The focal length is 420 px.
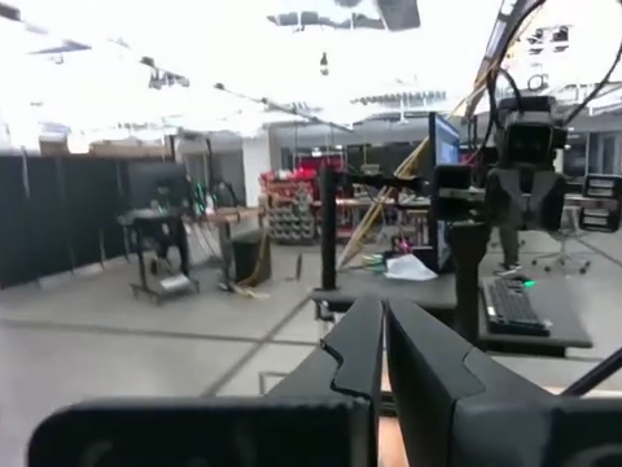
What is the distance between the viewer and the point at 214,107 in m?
5.87

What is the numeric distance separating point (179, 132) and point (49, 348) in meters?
3.26

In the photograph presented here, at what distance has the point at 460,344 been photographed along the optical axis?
7.3 cm

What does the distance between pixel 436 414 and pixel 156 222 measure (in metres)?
5.76

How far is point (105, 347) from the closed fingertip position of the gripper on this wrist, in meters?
4.15

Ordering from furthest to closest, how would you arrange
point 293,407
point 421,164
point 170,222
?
point 170,222
point 421,164
point 293,407

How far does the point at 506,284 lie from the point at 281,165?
4677 mm

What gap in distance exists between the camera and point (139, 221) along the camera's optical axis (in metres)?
5.44

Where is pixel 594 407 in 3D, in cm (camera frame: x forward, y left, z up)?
(3.3, -2.4, -1.5)

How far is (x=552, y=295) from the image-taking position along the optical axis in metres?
1.46

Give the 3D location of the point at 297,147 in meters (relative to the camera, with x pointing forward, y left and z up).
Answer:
(5.871, 0.176, 1.193)

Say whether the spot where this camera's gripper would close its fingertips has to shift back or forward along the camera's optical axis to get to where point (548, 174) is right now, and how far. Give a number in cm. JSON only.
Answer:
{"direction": "forward", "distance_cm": 25.3}

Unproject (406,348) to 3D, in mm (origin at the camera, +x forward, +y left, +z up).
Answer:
(78, -18, -22)

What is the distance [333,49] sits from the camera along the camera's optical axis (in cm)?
521.3

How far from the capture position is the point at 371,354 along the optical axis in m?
0.07

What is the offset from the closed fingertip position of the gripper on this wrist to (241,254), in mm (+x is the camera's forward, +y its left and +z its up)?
(5336, 889, -253)

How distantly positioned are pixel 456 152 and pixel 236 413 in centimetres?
151.4

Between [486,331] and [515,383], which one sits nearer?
[515,383]

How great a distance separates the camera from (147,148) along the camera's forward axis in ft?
19.61

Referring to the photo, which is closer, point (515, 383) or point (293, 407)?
point (293, 407)

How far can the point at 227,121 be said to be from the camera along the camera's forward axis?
5918 mm

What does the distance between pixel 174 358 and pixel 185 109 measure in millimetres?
3703

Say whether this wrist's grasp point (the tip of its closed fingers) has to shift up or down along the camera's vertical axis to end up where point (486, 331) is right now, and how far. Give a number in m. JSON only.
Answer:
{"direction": "down", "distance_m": 0.267}

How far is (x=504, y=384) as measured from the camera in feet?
0.19

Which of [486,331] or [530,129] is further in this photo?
[486,331]

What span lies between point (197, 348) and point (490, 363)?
12.332ft

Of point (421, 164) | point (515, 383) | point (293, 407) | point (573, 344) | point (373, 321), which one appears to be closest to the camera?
point (293, 407)
